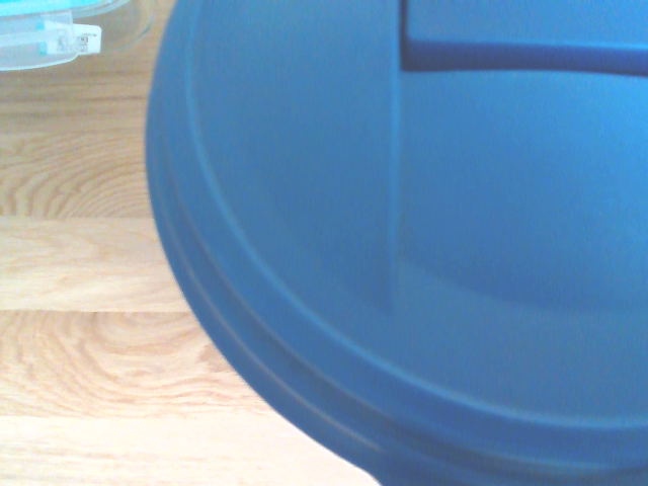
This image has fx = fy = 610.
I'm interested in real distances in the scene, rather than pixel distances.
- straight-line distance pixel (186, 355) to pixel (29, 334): 0.08 metres.
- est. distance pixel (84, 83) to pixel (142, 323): 0.15 metres.
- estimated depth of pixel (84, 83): 0.35 metres.
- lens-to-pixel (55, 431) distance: 0.29 metres.
